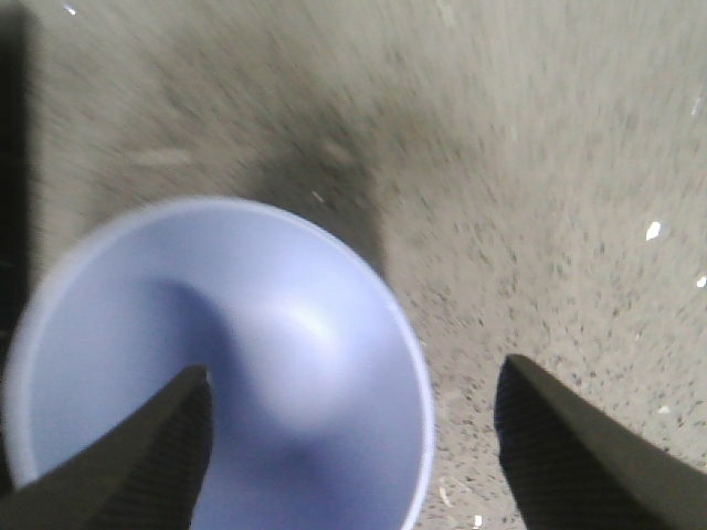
Query: Does the TCP fall short of the light blue bowl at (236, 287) after 6 centimetres along its heading? Return a boolean.
Result: true
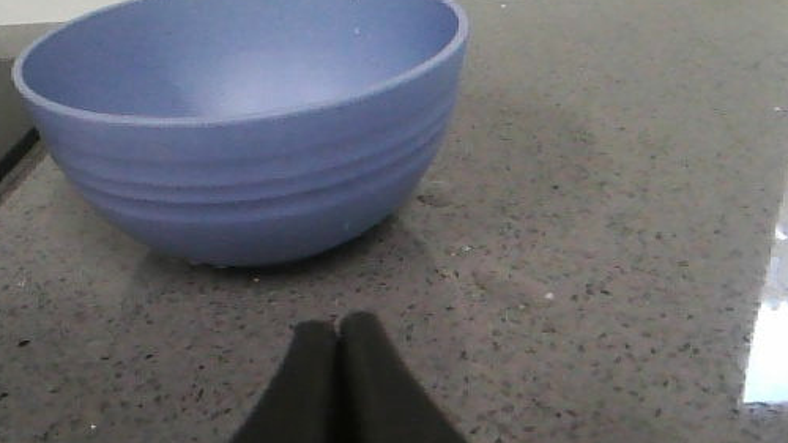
Query: Does the TCP fall short of the light blue bowl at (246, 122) after 19 centimetres along its heading? Return a boolean.
Result: false
